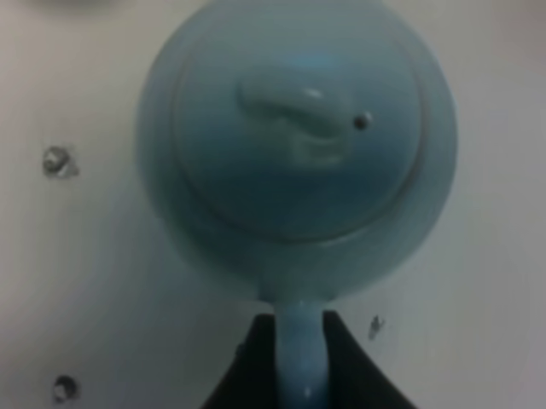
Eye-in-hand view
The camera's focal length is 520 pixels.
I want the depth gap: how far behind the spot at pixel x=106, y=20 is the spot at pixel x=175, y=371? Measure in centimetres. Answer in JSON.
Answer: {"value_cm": 3}
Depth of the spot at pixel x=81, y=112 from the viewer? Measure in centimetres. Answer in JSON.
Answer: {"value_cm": 17}
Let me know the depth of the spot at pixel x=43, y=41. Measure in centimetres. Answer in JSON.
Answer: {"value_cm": 17}
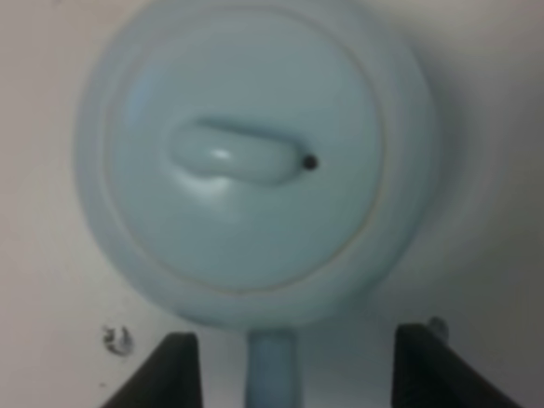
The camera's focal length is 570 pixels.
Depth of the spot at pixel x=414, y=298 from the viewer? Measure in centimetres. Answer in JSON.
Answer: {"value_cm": 18}
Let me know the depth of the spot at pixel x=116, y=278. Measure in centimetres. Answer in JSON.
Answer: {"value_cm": 18}
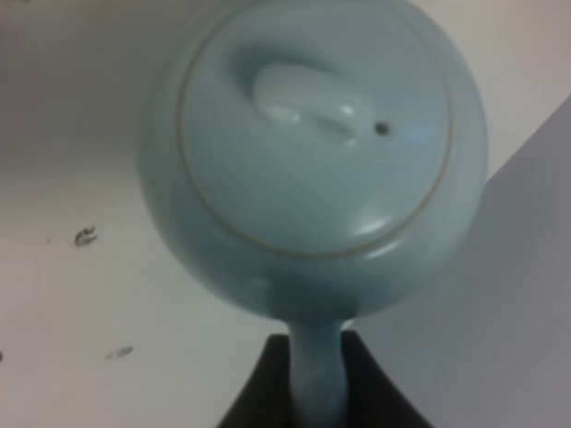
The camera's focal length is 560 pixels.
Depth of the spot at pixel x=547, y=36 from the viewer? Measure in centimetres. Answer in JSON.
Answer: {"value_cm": 31}
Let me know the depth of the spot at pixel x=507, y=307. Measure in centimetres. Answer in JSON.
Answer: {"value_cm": 48}
